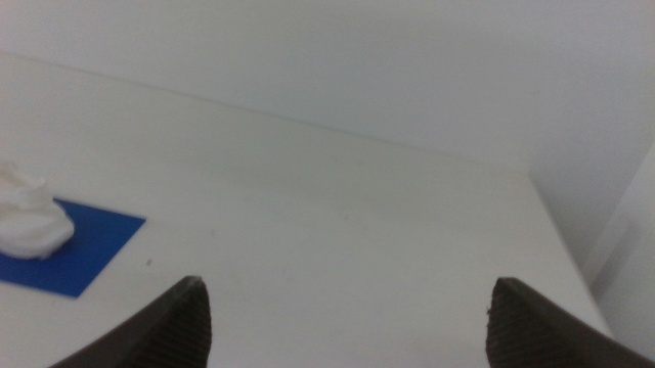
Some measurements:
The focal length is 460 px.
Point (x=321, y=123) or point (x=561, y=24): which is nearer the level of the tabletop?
point (x=321, y=123)
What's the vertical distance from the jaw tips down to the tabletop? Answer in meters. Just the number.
0.168
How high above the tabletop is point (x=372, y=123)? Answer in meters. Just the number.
0.018
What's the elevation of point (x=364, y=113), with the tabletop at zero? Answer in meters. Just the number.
0.029
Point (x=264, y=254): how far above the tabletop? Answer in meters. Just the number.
0.000
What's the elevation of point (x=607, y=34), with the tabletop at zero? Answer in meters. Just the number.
0.195
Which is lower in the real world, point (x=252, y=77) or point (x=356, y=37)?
point (x=252, y=77)
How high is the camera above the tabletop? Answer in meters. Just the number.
0.252
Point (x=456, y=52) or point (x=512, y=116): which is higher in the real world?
point (x=456, y=52)
